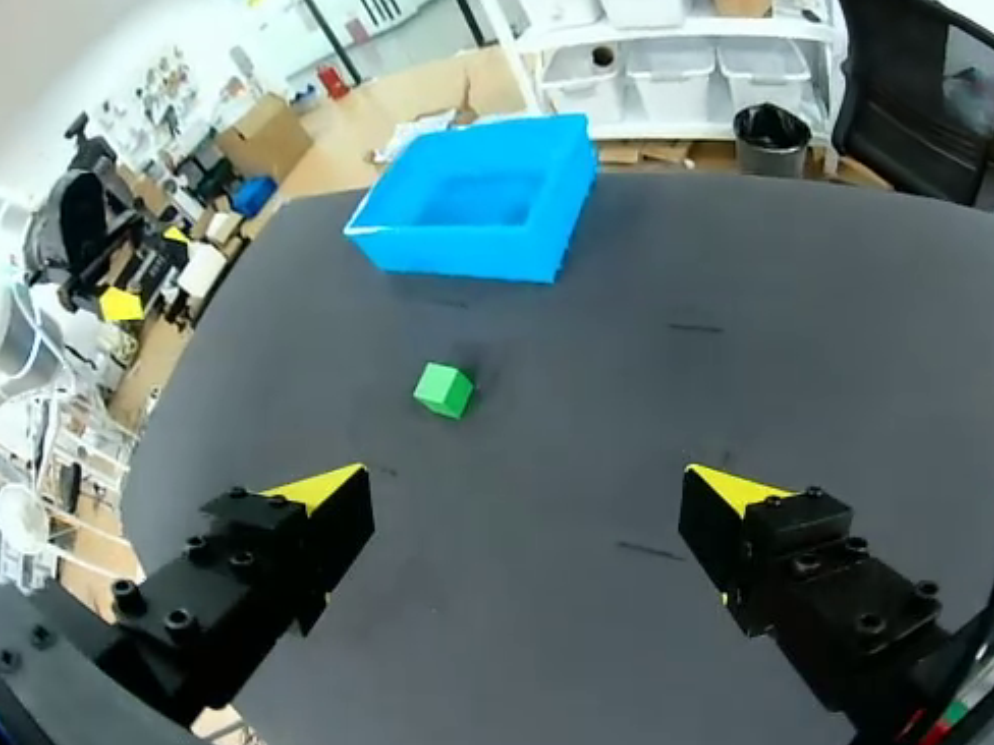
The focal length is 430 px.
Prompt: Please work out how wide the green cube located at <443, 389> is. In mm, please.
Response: 42 millimetres

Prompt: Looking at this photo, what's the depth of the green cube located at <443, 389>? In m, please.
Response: 0.307 metres

